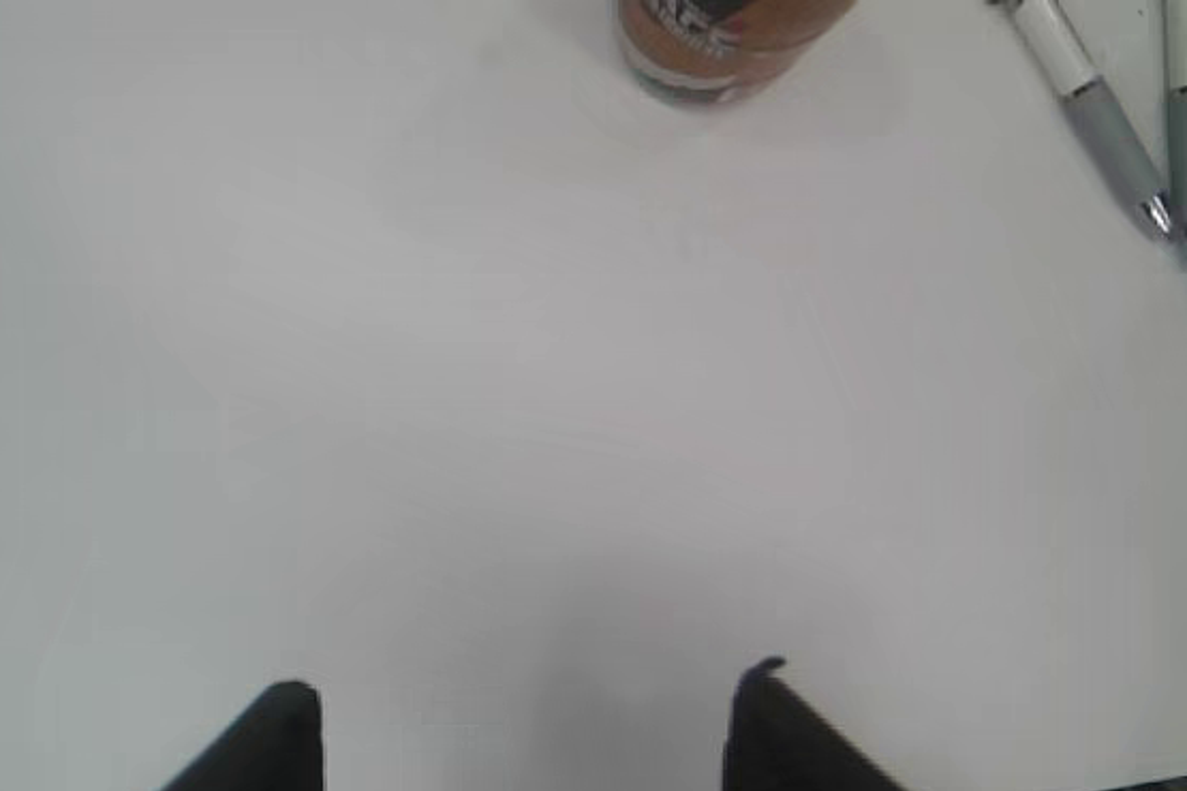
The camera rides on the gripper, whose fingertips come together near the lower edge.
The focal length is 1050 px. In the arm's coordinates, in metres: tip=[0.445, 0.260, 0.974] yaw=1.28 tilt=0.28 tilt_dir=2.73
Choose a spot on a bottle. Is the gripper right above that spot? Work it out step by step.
Bottle: pixel (708, 52)
Spot straight below the gripper: (492, 516)
Error right in the image ≈ 0.054 m
Error up in the image ≈ 0.128 m
Image right, in the arm's axes = (cos(yaw), sin(yaw)) = (cos(1.28), sin(1.28)) = (0.287, 0.958)
Image up, in the arm's axes = (-sin(yaw), cos(yaw)) = (-0.958, 0.287)
Move = error right × image right + error up × image up = 0.054 × (0.287, 0.958) + 0.128 × (-0.958, 0.287) = (-0.107, 0.088) m
Target = tip + move = (0.445, 0.260) + (-0.107, 0.088) = (0.338, 0.348) m
Distance to move = √((-0.107)² + 0.088²) = 0.139 m
Lined up (within 0.02 m)? 0.139 ≥ 0.02, so no
